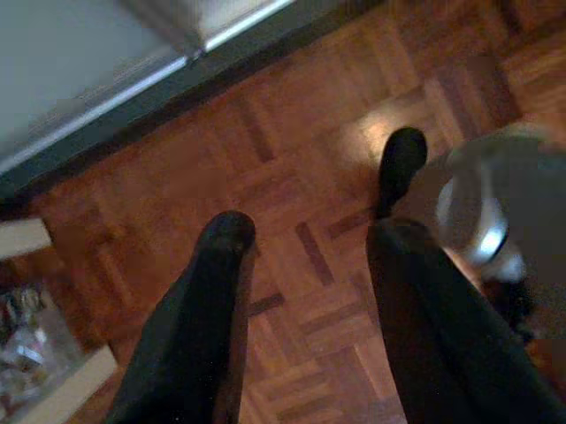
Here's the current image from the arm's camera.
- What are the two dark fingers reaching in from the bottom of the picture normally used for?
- They are normally used for gripping and picking things up.
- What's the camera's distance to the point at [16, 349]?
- 624 millimetres from the camera.
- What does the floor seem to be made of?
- It seems to be made of small wooden strips.
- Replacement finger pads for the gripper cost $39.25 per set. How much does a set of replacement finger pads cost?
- $39.25 per set
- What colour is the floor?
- Reddish brown
